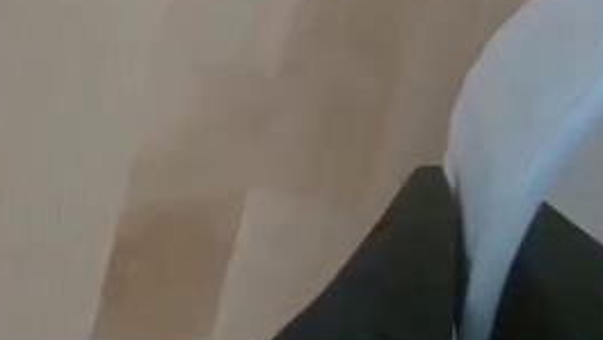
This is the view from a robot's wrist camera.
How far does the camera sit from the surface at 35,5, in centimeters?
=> 29.4
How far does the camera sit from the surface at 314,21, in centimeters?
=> 29.6
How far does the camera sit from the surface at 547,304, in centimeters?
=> 6.6
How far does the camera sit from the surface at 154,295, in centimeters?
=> 32.7
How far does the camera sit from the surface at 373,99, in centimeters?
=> 30.5
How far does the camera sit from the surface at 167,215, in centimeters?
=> 31.7
